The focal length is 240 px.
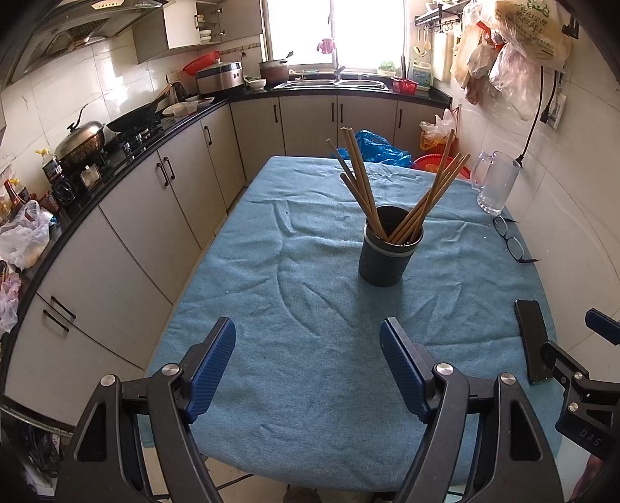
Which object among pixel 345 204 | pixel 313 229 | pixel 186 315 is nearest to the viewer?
pixel 186 315

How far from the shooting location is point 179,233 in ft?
3.65

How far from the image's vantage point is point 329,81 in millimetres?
1399

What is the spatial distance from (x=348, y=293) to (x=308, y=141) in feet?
4.55

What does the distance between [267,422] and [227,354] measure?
0.652 feet

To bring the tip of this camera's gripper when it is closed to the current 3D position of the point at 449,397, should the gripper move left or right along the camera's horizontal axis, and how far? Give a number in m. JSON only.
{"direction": "right", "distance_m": 0.048}

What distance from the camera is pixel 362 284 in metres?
0.36

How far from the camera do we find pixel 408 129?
124.5 cm

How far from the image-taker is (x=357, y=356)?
29.0 centimetres

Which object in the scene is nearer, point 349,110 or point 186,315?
point 186,315

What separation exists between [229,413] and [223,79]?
1687 mm

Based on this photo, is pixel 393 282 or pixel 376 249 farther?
pixel 393 282

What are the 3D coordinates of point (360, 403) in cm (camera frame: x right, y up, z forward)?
(6.4, -17.7, 24.7)

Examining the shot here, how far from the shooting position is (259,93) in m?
1.24

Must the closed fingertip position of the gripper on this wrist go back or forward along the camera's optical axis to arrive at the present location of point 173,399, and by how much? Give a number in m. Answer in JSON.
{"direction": "back", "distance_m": 0.072}

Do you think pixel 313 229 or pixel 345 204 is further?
pixel 345 204

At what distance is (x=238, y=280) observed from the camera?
1.232 ft

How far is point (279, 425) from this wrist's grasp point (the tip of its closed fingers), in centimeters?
19.5

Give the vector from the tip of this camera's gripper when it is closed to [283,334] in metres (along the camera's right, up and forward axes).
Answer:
(-0.034, -0.071, 0.184)

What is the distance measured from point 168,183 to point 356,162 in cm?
103.4

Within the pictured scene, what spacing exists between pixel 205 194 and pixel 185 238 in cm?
30.1

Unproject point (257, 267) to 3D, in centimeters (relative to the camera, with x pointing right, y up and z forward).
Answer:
(-8.5, -1.5, 39.2)

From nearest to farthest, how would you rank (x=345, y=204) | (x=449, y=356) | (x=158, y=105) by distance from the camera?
(x=449, y=356) → (x=345, y=204) → (x=158, y=105)

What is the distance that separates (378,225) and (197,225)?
4.015 ft

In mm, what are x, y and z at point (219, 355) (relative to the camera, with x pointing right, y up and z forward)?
(-39, -43, 93)

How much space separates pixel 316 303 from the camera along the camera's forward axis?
0.34 meters

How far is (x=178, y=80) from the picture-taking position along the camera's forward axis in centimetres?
126.5
